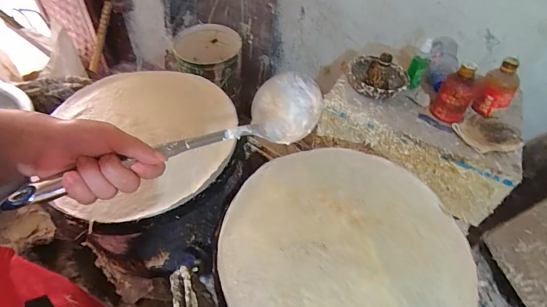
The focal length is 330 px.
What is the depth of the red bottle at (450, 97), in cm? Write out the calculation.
Opposite edges: (471, 64), (441, 121)
Real size ≈ 14.1 cm
Size in pixels = √((471 - 441)² + (121 - 64)²) = 64 px
Depth = focal length × real size / size in pixels = 330 × 14.1 / 64 = 72.7 cm
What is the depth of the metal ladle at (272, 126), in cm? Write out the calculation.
Opposite edges: (6, 209), (307, 77)
Real size ≈ 37.0 cm
Size in pixels = √((307 - 6)² + (209 - 77)²) = 329 px
Depth = focal length × real size / size in pixels = 330 × 37.0 / 329 = 37.1 cm
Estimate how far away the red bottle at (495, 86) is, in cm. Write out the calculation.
Opposite edges: (514, 57), (482, 116)
Real size ≈ 15.2 cm
Size in pixels = √((514 - 482)² + (116 - 57)²) = 67 px
Depth = focal length × real size / size in pixels = 330 × 15.2 / 67 = 74.9 cm
